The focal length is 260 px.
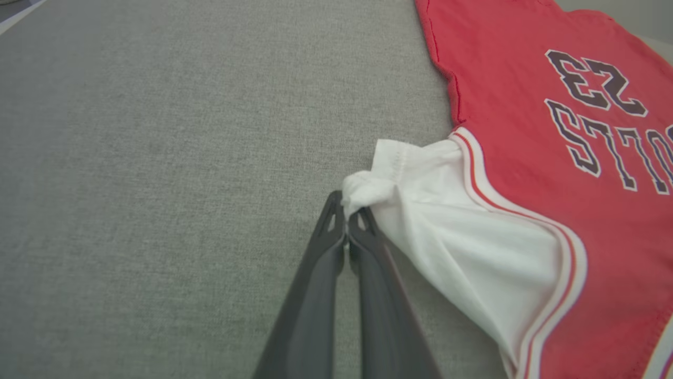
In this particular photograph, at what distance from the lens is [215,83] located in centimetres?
17.6

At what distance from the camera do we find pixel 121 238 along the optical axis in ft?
0.410

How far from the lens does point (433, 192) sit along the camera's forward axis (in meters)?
0.146

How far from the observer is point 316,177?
15.1 centimetres

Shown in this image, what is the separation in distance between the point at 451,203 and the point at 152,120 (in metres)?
0.187

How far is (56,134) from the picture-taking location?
14.5 cm

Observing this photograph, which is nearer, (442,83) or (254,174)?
(254,174)

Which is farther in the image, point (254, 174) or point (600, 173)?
point (600, 173)

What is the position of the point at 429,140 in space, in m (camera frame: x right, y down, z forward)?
(0.063, -0.027, 0.172)

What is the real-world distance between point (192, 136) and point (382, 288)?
14.4cm

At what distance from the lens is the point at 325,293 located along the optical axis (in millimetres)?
64

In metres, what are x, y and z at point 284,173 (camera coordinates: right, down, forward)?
(-0.030, -0.004, 0.150)

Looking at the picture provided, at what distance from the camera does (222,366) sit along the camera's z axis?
0.110 meters

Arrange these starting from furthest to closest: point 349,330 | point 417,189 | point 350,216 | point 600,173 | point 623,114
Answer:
point 623,114
point 600,173
point 417,189
point 349,330
point 350,216

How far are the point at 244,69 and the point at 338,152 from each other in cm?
9.7

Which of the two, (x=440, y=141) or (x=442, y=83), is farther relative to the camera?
(x=442, y=83)

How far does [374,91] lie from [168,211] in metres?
0.152

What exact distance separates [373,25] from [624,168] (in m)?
0.233

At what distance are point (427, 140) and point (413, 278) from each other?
0.297 ft

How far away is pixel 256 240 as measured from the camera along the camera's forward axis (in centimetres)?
13.2

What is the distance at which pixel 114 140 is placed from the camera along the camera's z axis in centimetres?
14.7

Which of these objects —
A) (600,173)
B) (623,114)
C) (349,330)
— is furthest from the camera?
(623,114)

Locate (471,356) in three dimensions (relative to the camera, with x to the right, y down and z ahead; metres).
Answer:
(0.067, 0.086, 0.123)
